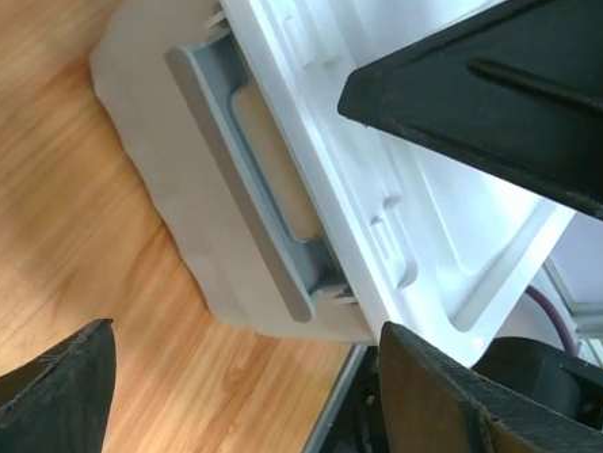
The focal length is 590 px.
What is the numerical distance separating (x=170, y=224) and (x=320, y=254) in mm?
119

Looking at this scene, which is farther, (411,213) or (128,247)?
(128,247)

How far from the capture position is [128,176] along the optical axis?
0.312 meters

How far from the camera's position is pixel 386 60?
16.5 centimetres

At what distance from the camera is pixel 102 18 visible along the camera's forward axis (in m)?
0.316

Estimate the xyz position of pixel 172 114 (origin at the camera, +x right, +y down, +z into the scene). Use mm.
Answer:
(-57, -49, 258)

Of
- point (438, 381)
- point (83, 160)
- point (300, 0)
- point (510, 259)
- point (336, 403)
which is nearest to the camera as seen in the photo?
point (438, 381)

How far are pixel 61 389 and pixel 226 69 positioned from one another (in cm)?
12.9

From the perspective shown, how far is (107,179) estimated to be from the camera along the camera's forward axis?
0.992ft

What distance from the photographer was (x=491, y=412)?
0.091 meters

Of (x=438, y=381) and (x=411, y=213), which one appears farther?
(x=411, y=213)

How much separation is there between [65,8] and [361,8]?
172mm

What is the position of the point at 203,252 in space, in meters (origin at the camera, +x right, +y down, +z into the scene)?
(-0.051, 0.014, 0.301)

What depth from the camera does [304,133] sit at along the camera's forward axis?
18.9cm

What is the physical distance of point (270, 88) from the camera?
18.6cm

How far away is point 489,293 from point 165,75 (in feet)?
0.539

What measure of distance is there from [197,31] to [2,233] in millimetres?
137

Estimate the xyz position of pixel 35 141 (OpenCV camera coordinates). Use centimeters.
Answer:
(-13.0, -4.1, 27.8)

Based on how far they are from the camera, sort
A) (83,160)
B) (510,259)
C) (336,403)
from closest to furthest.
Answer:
(510,259) < (83,160) < (336,403)

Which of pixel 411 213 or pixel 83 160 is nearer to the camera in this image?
pixel 411 213

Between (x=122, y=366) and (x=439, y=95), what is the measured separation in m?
0.210

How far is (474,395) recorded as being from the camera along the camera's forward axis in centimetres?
9.9

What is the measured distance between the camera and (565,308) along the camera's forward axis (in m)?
0.688
